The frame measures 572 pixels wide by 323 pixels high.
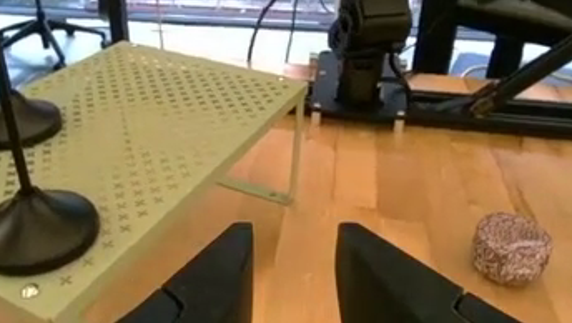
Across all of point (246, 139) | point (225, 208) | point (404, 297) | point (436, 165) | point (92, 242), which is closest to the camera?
point (404, 297)

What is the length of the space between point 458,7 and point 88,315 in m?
0.886

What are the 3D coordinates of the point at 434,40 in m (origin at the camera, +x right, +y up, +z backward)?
(0.296, 0.243, -1.104)

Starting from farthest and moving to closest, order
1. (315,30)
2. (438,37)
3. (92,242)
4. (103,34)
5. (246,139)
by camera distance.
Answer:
(315,30) > (103,34) > (438,37) > (246,139) > (92,242)

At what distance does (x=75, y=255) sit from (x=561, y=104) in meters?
0.695

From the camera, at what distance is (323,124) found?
725 millimetres

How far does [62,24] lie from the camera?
313.8 centimetres

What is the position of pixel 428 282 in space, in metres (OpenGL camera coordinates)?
(0.020, -0.017, -0.080)

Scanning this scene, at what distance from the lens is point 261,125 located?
42.8cm

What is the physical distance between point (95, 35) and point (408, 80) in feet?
9.296

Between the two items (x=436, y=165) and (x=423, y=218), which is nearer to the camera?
(x=423, y=218)

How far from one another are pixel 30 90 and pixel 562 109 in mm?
664

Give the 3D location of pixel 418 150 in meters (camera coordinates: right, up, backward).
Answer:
(0.161, 0.014, -0.678)

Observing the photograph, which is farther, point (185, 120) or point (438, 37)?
point (438, 37)

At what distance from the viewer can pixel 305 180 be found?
24.08 inches

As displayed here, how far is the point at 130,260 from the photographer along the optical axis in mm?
303

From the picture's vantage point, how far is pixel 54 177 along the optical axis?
13.84 inches

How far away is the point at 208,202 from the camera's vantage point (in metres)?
0.568

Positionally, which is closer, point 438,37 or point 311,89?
point 311,89

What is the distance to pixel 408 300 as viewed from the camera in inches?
2.91

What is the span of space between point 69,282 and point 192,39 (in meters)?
3.143

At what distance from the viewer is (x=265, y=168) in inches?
24.69

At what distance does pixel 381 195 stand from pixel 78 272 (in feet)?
1.249
